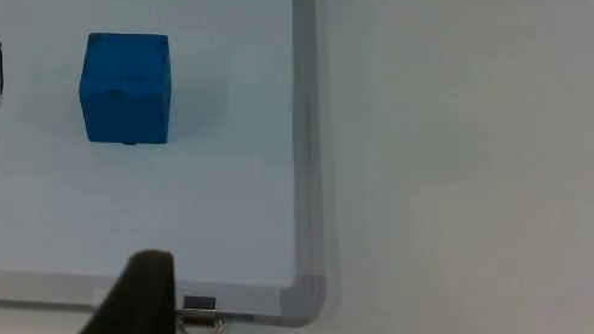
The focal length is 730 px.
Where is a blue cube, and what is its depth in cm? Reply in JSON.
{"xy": [127, 88], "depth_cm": 42.2}
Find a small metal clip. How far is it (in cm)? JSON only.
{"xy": [201, 328], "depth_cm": 39.1}
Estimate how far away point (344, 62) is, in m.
0.51
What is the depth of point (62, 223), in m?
0.43
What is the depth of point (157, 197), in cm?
43.8
